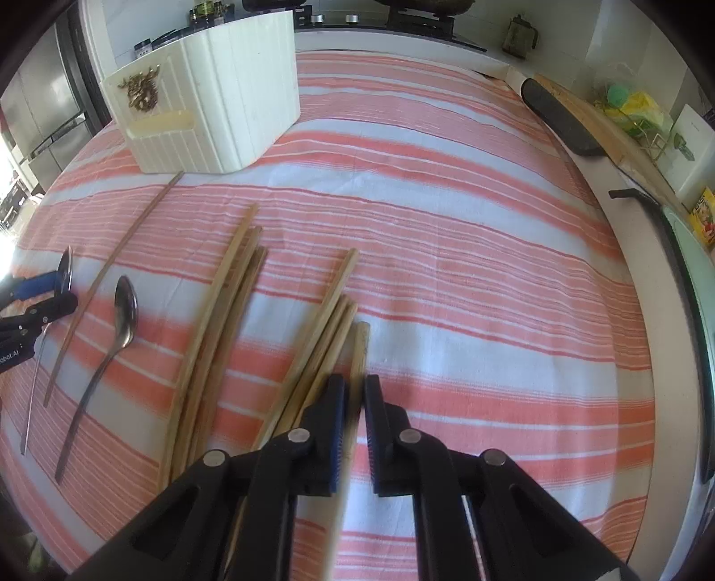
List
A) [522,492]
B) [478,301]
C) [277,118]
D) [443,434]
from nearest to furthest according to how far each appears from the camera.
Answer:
[522,492], [443,434], [478,301], [277,118]

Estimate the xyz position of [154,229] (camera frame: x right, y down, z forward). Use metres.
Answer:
(-0.151, -0.061, 0.162)

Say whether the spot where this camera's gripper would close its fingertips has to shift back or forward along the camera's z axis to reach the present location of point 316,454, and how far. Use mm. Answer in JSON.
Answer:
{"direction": "back", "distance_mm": 60}

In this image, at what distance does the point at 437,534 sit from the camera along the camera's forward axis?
1.54 inches

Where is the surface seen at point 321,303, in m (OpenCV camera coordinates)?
(-0.016, -0.003, 0.139)

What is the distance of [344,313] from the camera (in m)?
0.137

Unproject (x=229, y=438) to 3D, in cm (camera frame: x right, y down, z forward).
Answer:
(-5.8, 6.1, 11.0)

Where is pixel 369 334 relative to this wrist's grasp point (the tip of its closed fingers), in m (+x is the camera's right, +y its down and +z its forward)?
(0.007, -0.024, 0.004)

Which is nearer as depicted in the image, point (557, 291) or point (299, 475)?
point (299, 475)

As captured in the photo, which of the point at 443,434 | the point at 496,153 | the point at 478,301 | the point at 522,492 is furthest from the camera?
the point at 496,153

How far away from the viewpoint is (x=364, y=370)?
0.125 meters

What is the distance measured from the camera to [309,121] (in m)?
0.217

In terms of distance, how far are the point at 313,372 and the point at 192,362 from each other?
0.065 meters

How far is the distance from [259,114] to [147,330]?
17.6cm

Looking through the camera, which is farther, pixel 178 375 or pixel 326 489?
pixel 178 375

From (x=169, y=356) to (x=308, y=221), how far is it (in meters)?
0.115

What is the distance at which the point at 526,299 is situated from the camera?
0.474 ft

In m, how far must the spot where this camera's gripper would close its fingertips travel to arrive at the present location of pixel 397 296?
0.050

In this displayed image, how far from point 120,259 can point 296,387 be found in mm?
170

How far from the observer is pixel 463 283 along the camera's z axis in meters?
0.147

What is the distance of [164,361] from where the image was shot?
123 mm

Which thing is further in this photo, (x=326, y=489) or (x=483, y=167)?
(x=483, y=167)

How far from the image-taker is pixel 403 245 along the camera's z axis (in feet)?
0.515

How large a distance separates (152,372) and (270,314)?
0.079 meters

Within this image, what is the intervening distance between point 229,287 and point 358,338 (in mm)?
76

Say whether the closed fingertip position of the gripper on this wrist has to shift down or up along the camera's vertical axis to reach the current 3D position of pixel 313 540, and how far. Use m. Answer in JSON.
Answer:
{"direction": "down", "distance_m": 0.067}

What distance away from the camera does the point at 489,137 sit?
8.88 inches
